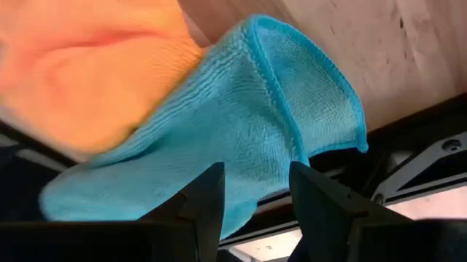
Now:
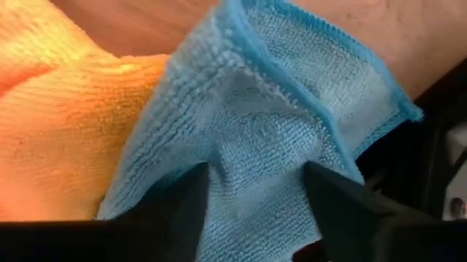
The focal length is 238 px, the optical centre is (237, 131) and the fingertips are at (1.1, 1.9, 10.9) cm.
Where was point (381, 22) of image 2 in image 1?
[379, 70]
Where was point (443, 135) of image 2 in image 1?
[389, 157]
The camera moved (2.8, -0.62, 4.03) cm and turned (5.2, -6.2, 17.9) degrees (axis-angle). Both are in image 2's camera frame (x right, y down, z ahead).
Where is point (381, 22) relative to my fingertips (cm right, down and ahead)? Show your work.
Match in image 1: (379, 70)
Lens distortion: small
With the camera's turn undone = (379, 70) rotated by (-5.2, 6.2, -17.9) degrees = (387, 43)
Disparity in y = 43 - 22 = 21 px
Pixels from centre = 43 - 131 = -88 px
Depth = (focal length * move down - pixels from centre * move ahead) / disparity = (238 * (-0.62) - (-88) * 4.03) / 21 = (-147.56 - (-354.64)) / 21 = 207.08 / 21 = 9.9 cm
Right of the camera ≈ 6.1 cm
Down from the camera ≈ -4.6 cm
Offset = (right, down, depth) - fingertips = (6.1, -4.6, 9.9) - (1.1, 1.9, 10.9) = (5.0, -6.5, -1.0) cm
Would the fingertips close on that exact spot? no
